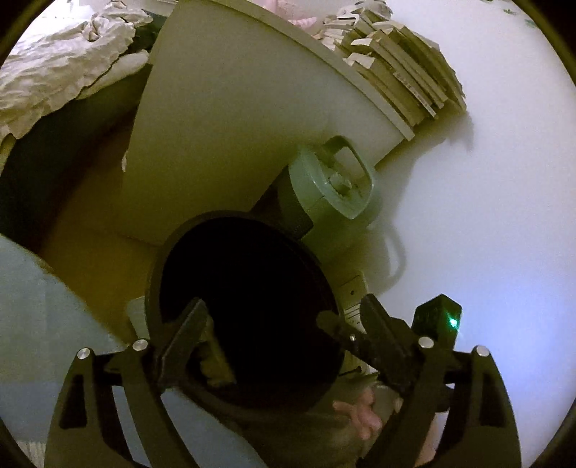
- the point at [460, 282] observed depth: 12 in.
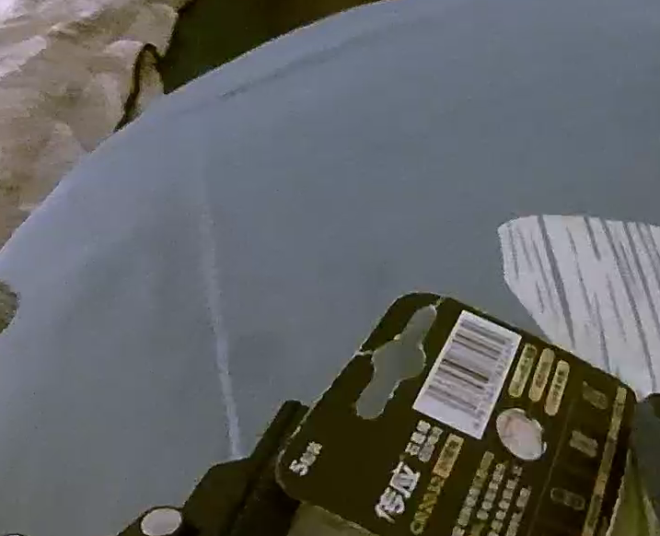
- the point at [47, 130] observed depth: 15 in.
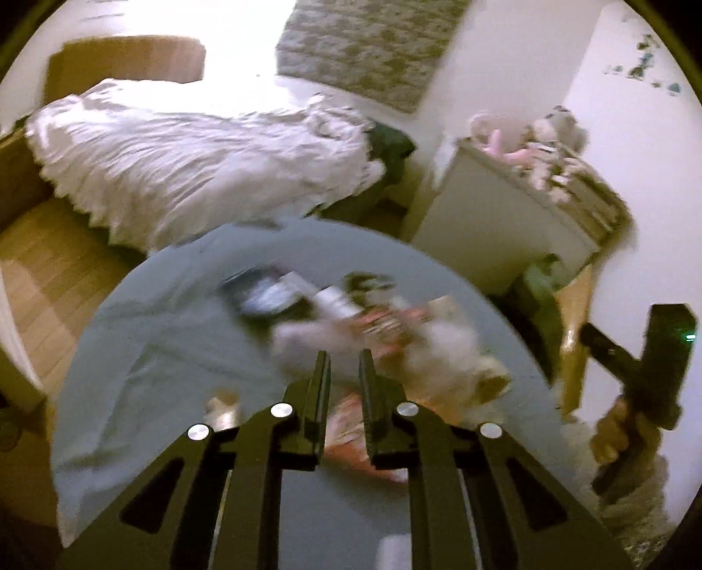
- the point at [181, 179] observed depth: 20 in.
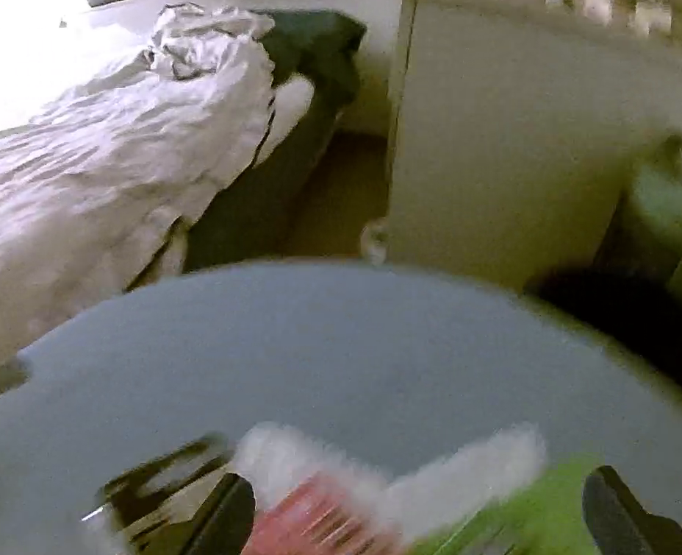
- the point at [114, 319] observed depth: 10 in.
